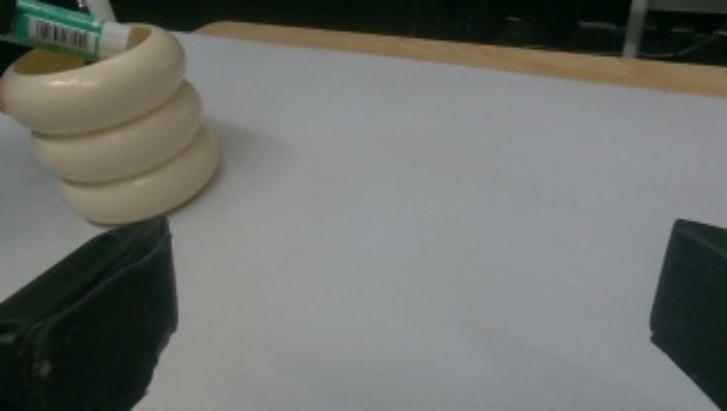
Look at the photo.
### How far apart, point to point, are the green-and-white glue stick at (55, 25) and the cream ribbed holder at (109, 125)?
66 mm

### What's the camera's distance to the spot at (409, 136)?
347 mm

### distance the spot at (80, 154) and the spot at (344, 161)
157 mm

### Determine whether the spot at (719, 251) or the green-and-white glue stick at (55, 25) is closer to the camera.
the spot at (719, 251)

### Distance of the spot at (344, 161) from the lens?
333 mm

### What's the depth of the cream ribbed holder at (109, 125) in this frame?
266 mm

